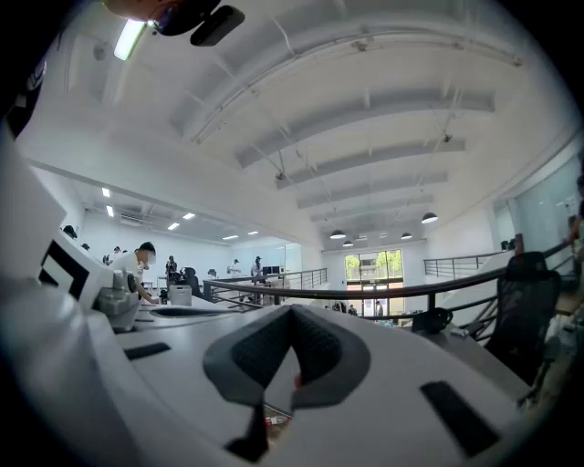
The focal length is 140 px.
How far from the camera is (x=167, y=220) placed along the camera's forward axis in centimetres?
440.2

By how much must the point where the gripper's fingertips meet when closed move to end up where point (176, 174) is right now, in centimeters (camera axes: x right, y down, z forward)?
(-187.1, -105.6, 161.6)

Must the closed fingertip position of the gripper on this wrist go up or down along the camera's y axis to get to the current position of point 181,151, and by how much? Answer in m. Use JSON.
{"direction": "up", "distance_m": 1.527}

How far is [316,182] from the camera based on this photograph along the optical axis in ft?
13.651

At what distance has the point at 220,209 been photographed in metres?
2.487

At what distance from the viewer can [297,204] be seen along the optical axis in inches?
211.18

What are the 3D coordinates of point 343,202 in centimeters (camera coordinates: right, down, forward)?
(192.3, -132.6, 500.6)

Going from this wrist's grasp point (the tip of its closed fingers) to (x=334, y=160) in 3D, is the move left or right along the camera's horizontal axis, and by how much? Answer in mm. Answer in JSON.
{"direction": "right", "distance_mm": 1095}

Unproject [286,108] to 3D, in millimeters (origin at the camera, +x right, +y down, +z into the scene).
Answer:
(-120, -2173, 1847)

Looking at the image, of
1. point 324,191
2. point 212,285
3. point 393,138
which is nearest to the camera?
point 212,285

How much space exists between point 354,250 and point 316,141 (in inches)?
204.84

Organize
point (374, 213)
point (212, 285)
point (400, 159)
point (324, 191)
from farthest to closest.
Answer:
point (374, 213) → point (324, 191) → point (400, 159) → point (212, 285)

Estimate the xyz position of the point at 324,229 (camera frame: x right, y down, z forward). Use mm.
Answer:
(1624, -382, 7054)

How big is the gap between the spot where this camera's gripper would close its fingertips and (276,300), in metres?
1.451

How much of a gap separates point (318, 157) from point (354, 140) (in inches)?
37.64

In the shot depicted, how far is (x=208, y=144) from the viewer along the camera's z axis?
226.6cm

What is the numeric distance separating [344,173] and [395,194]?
235.4cm

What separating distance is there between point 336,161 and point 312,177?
0.774m

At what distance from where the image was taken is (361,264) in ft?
20.286

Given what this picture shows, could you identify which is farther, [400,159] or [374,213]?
[374,213]

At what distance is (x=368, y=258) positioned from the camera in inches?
240.34

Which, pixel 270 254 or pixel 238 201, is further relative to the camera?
pixel 270 254

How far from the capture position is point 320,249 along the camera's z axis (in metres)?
6.846

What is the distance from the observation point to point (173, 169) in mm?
1679

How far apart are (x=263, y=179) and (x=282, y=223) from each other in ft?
4.812

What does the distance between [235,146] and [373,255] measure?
678.1 centimetres

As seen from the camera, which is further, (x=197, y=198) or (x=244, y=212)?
(x=244, y=212)
